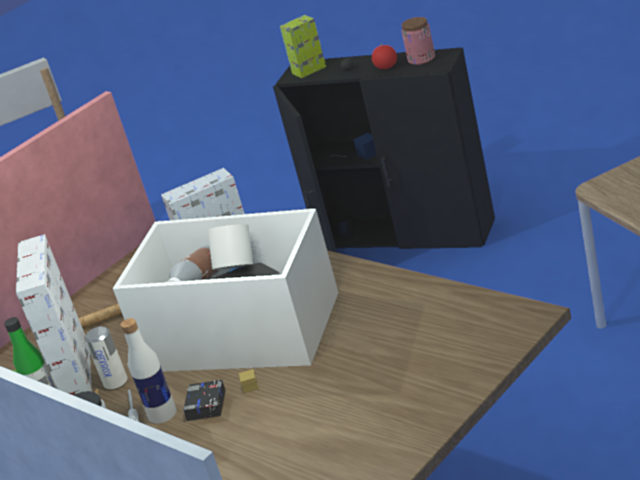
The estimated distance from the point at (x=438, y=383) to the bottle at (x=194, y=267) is 0.58 m.
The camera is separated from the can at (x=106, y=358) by 2.65 m.
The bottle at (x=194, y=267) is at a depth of 2.66 m.
